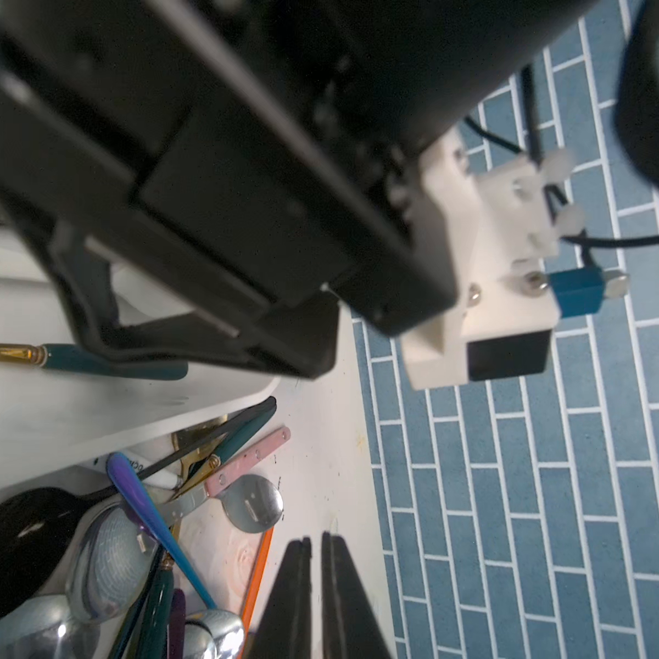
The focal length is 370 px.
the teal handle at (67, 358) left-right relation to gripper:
left
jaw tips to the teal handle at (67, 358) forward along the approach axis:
3.5 in
